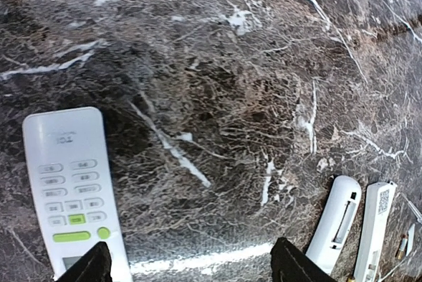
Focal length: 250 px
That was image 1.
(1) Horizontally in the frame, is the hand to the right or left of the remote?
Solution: right
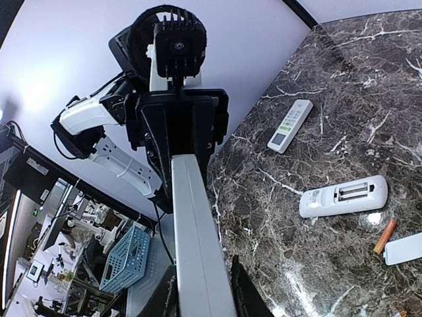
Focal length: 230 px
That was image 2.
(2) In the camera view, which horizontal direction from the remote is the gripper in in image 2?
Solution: left
